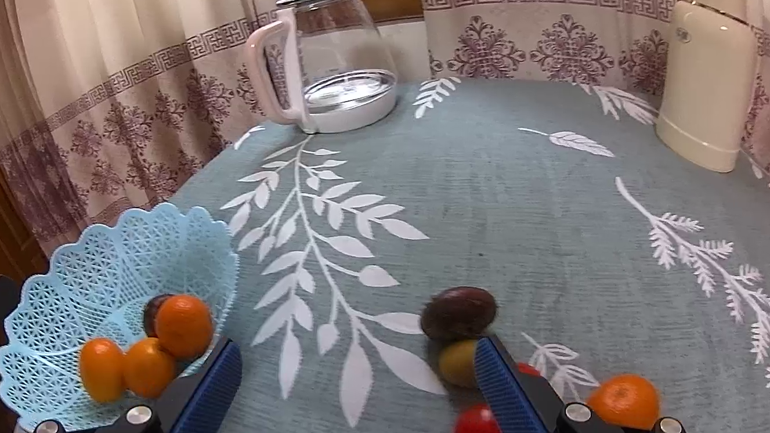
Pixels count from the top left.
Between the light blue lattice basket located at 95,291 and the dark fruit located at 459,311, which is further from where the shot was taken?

The light blue lattice basket is more distant.

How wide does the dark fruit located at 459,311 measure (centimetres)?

Around 2.7 cm across.

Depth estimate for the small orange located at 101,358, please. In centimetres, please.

It's roughly 17.8 cm from the lens.

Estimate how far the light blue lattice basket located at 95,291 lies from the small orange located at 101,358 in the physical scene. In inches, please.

Looks like 4.4 in.

